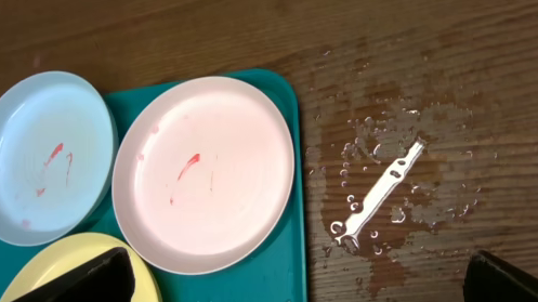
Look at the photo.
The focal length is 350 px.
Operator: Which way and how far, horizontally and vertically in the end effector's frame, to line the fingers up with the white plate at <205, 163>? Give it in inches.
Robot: left: 3.6 inches, down: 3.7 inches
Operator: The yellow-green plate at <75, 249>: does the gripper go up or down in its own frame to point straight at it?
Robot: down
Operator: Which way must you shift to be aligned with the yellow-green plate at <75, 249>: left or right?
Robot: left
